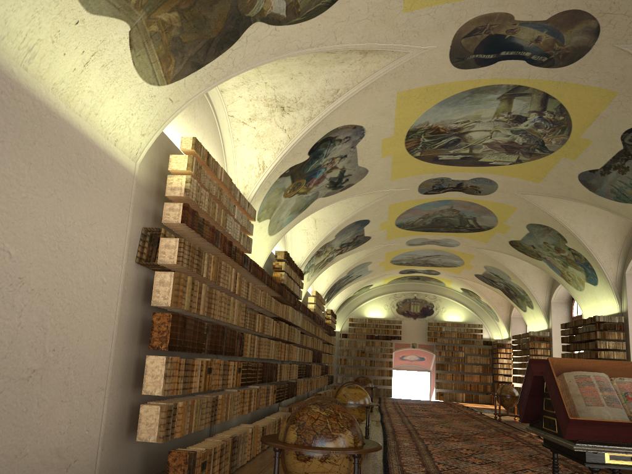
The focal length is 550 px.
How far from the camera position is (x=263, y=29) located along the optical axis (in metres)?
7.55

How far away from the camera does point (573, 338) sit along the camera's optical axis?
64.8 ft

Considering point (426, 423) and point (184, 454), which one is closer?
point (184, 454)

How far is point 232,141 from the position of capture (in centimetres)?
1119

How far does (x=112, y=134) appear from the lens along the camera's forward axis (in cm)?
642

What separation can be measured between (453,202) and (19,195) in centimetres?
1592

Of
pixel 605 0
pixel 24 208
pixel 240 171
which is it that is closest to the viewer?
pixel 24 208

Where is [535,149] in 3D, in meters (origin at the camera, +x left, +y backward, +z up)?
(-5.52, -13.77, 2.47)

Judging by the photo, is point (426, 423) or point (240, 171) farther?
point (426, 423)

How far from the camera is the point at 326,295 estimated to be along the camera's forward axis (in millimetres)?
27984

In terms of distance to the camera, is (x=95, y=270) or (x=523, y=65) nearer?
(x=95, y=270)

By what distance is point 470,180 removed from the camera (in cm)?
1663

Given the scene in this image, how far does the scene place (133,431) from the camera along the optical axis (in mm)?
7493

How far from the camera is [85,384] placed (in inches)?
238

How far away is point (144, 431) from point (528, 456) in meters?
8.99

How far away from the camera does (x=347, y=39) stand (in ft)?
28.7

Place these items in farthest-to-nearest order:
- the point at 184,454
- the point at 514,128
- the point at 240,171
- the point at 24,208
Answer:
the point at 514,128 → the point at 240,171 → the point at 184,454 → the point at 24,208

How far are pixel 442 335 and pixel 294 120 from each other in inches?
1041

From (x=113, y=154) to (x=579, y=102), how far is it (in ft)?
30.5

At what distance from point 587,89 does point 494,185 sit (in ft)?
20.2

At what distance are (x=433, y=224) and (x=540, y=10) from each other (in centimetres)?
1353

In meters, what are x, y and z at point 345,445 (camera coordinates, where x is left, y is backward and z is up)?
(-0.29, -5.41, -1.95)

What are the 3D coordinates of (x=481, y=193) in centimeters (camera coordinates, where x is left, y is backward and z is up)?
(-534, -1764, 176)
